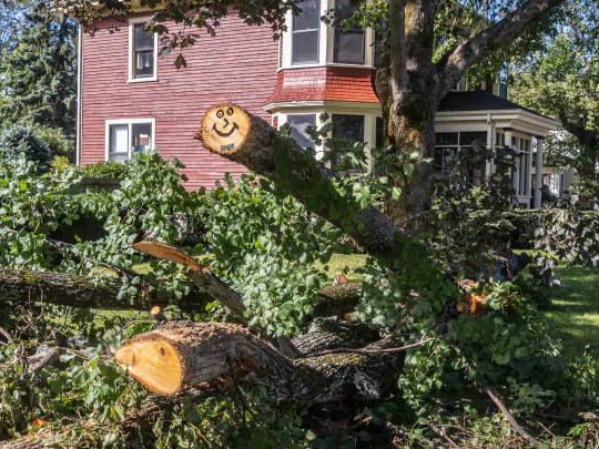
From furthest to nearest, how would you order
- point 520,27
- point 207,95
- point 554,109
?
point 554,109, point 207,95, point 520,27

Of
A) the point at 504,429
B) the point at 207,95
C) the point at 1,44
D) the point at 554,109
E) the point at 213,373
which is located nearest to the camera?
the point at 213,373

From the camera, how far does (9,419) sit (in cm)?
331

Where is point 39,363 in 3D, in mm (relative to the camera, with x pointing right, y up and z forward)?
(-1494, -796, 3862)

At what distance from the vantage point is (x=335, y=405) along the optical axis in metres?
4.49

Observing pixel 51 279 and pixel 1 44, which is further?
pixel 1 44

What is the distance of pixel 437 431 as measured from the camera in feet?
14.0

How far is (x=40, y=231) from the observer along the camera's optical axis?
16.0ft

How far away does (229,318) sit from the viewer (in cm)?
463

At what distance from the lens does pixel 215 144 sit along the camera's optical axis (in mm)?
3556

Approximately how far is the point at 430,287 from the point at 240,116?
1.56 m

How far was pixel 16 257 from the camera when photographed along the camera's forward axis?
486 cm

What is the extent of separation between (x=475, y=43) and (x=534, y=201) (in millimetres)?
17984

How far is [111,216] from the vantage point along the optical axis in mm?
4581

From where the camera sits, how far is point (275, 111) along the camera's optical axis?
1804cm

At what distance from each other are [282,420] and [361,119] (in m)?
15.4

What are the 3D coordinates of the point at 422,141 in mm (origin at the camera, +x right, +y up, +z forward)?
(1234, 840, 6956)

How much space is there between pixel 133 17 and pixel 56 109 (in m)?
13.6

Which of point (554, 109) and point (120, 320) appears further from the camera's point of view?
point (554, 109)

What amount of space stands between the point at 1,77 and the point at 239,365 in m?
32.8

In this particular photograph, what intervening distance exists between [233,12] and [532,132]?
9.83 m

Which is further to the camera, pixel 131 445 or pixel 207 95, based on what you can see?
pixel 207 95

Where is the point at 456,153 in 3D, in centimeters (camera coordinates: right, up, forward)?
(150, 68, 661)
